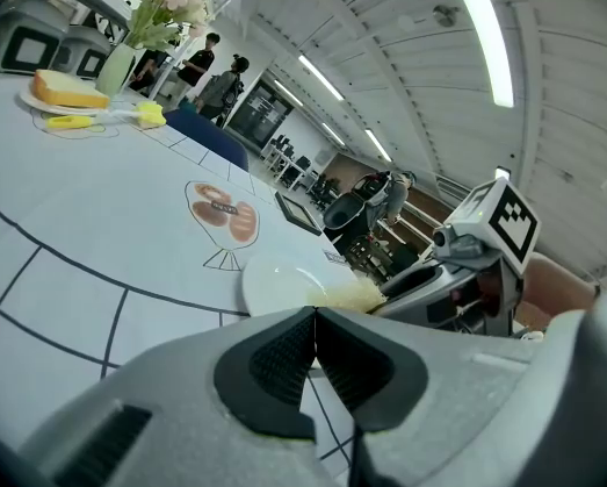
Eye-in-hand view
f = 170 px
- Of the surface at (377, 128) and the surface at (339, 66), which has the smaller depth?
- The surface at (339, 66)
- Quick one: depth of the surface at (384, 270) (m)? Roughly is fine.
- Roughly 3.4 metres
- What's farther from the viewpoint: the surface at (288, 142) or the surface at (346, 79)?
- The surface at (288, 142)
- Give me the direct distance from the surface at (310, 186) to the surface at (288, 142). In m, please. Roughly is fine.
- Roughly 1.3 metres
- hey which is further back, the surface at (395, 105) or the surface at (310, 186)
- The surface at (310, 186)
